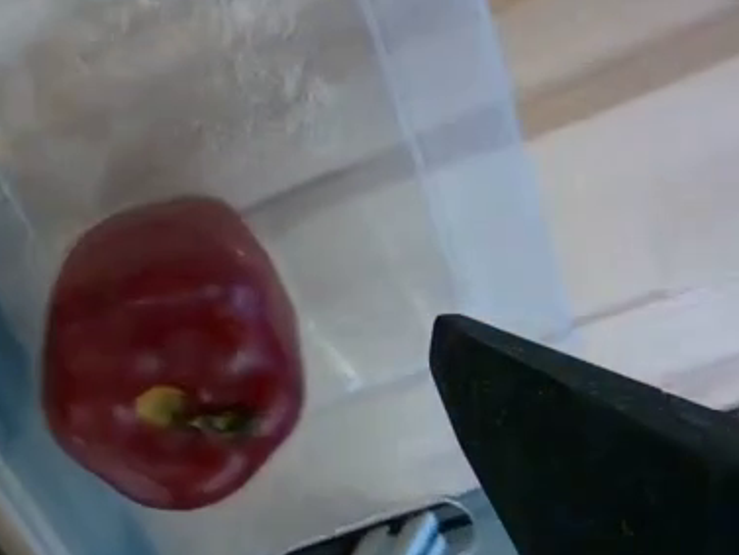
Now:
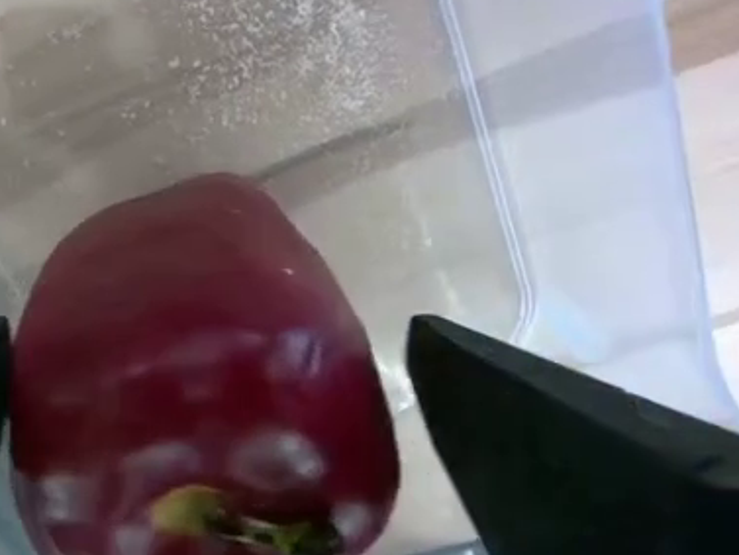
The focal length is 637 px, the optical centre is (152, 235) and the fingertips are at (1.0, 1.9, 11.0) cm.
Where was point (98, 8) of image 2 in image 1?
[141, 83]
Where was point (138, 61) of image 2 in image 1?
[169, 121]
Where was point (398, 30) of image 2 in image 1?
[359, 99]
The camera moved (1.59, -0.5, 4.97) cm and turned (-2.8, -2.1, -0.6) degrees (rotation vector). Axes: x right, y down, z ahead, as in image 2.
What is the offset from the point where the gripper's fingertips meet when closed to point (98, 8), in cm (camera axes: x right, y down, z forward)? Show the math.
In image 1: (141, 83)
Lens distortion: small
With the camera's turn undone = (141, 83) rotated by (2.8, 2.1, 0.6) degrees = (166, 50)
Disparity in x = 166 - 98 = 68 px
Pixels from centre = 166 - 152 = 14 px
Depth = (focal length · move right - pixels from centre · move ahead) / disparity = (637 · 1.59 - 14 · 4.97) / 68 = (1012.83 - 69.58) / 68 = 943.25 / 68 = 13.9 cm
Right of the camera = (x - centre x) · depth / focal length = (98 - 152) · 13.9 / 637 = -1.2 cm
Down from the camera = (y - centre y) · depth / focal length = (8 - 235) · 13.9 / 637 = -5.0 cm
Offset = (right, down, depth) - fingertips = (-1.2, -5.0, 13.9) - (1.0, 1.9, 11.0) = (-2.2, -6.9, 2.9) cm
Between the fingers? no
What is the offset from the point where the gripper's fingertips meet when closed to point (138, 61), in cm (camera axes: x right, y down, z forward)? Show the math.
In image 1: (169, 121)
Lens distortion: small
With the camera's turn undone = (169, 121) rotated by (2.8, 2.1, 0.6) degrees = (194, 89)
Disparity in x = 194 - 138 = 56 px
Pixels from centre = 194 - 152 = 42 px
Depth = (focal length · move right - pixels from centre · move ahead) / disparity = (637 · 1.59 - 42 · 4.97) / 56 = (1012.83 - 208.74) / 56 = 804.09 / 56 = 14.4 cm
Right of the camera = (x - centre x) · depth / focal length = (138 - 152) · 14.4 / 637 = -0.3 cm
Down from the camera = (y - centre y) · depth / focal length = (61 - 235) · 14.4 / 637 = -3.9 cm
Offset = (right, down, depth) - fingertips = (-0.3, -3.9, 14.4) - (1.0, 1.9, 11.0) = (-1.3, -5.8, 3.4) cm
Between the fingers? no
